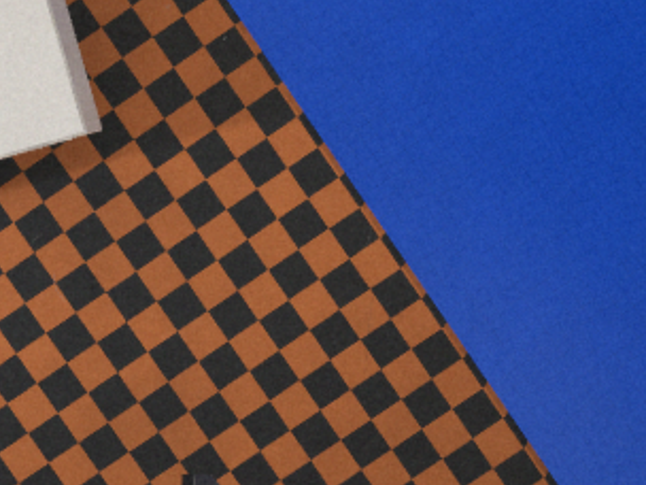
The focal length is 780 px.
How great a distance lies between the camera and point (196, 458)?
10.25 inches

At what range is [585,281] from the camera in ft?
3.496

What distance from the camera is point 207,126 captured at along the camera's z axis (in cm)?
24.3

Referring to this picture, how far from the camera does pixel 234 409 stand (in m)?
0.260

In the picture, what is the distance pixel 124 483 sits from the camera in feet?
0.845

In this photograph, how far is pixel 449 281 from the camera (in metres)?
1.036
